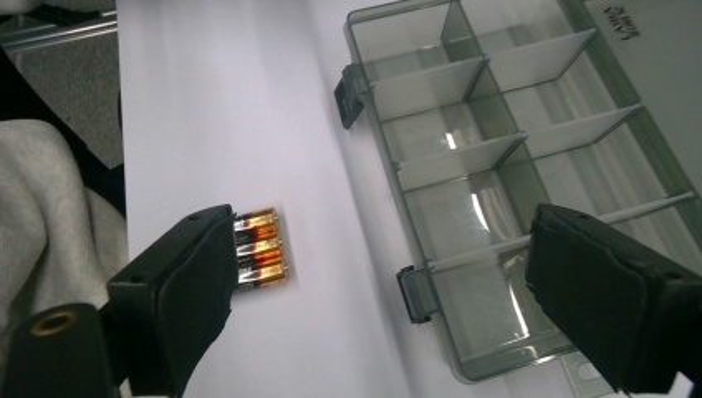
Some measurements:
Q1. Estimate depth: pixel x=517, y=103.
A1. 22.7 cm, roughly.

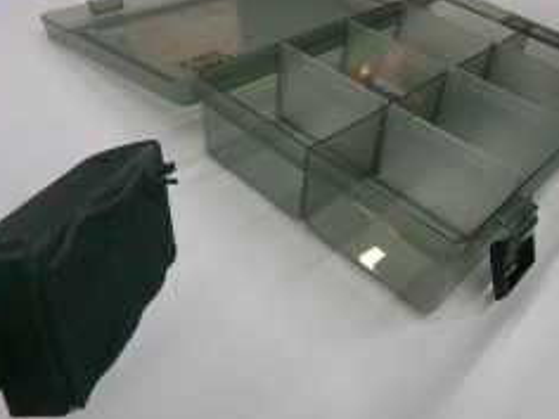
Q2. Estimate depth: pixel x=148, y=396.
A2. 16.2 cm, roughly.

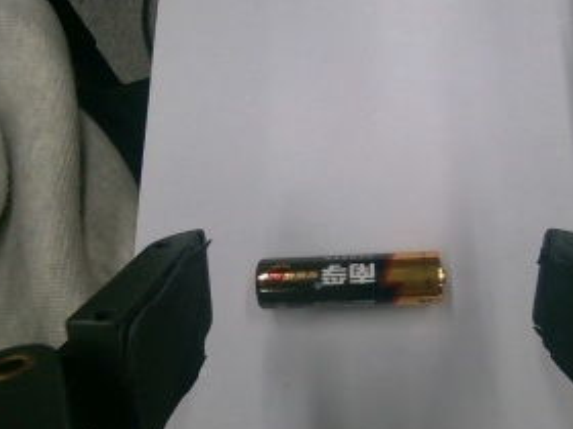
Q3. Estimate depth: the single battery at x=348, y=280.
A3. 11.4 cm, roughly.

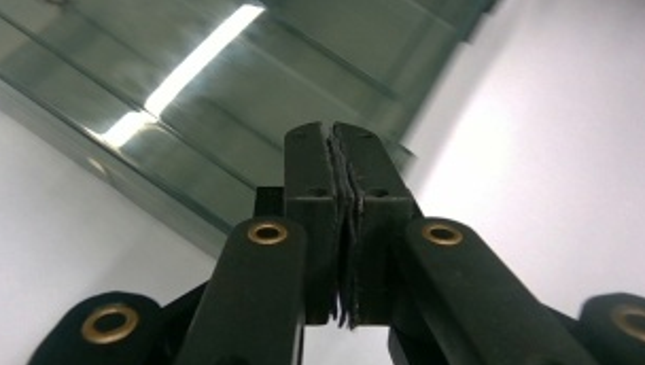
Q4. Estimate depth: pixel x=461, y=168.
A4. 19.2 cm, roughly.

